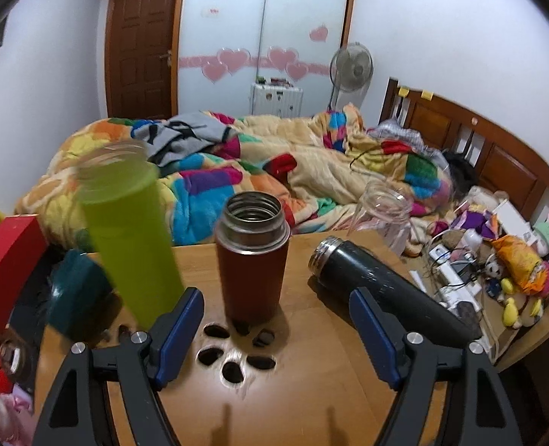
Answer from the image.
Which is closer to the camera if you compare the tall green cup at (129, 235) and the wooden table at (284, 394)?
The tall green cup, by the look of it.
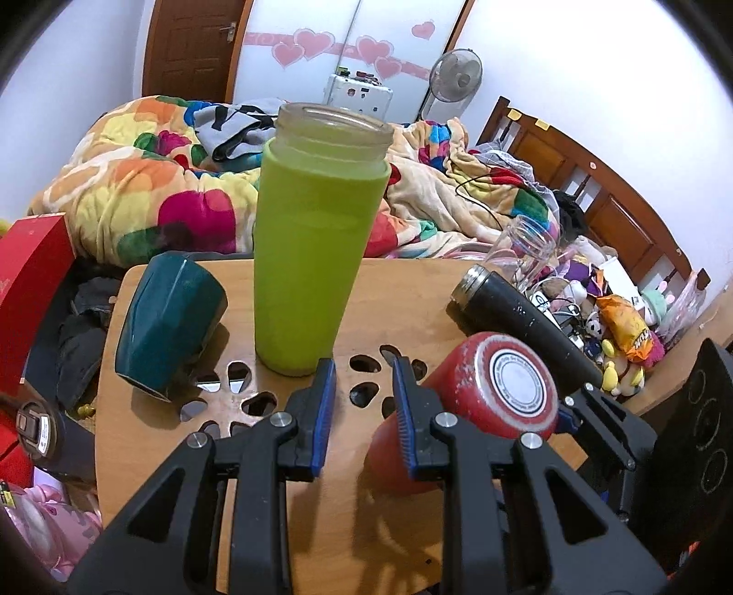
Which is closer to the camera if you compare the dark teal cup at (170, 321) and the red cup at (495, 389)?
The red cup, by the look of it.
